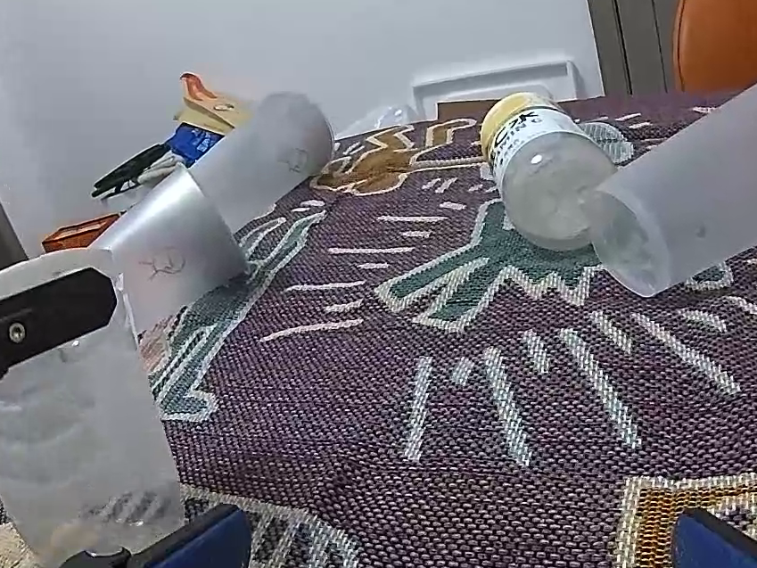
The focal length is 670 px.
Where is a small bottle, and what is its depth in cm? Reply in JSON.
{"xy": [538, 151], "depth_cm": 32.5}
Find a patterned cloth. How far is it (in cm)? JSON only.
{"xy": [459, 437], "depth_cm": 24.9}
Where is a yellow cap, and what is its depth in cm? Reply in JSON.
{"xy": [508, 106], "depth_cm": 39.4}
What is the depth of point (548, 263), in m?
0.337
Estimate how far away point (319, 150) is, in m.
0.543
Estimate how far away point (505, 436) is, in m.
0.243
